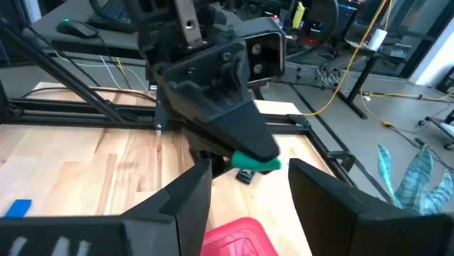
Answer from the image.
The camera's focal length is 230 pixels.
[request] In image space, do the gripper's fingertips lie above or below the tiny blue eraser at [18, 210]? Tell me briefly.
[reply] In the photo, the gripper's fingertips are above the tiny blue eraser at [18, 210].
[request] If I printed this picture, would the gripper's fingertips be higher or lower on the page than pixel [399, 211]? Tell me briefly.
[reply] In the picture, the gripper's fingertips appear higher than pixel [399, 211].
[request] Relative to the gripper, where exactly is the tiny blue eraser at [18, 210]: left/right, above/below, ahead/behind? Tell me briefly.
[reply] Approximately 32.4 centimetres to the left, 17.3 centimetres down and 17.4 centimetres forward.
